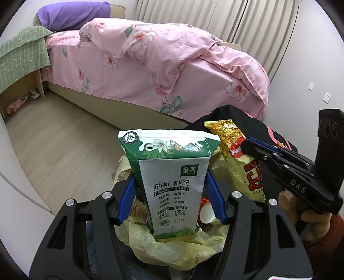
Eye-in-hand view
Operator: What's the depth of the yellow trash bag at [172, 247] in this frame?
Robot: approx. 0.108 m
Operator: Tell which is farther away: the paper cup at [206, 213] or the milk carton at [172, 183].
Robot: the paper cup
Operator: which of the spot at [167, 232] and the spot at [252, 185] does the camera see from farther away
Robot: the spot at [252, 185]
Operator: How far is the spot at [209, 107] from me, looking through this camera?
Robot: approx. 0.528 m
Operator: please estimate depth for the spot at [254, 81]
Robot: approx. 0.381 m
Operator: is the spot at [92, 161] more distant from the lens than the spot at [262, 121]
Reply YES or NO.
Robot: NO
Operator: Depth to the spot at [115, 59], please.
Robot: approx. 0.521 m
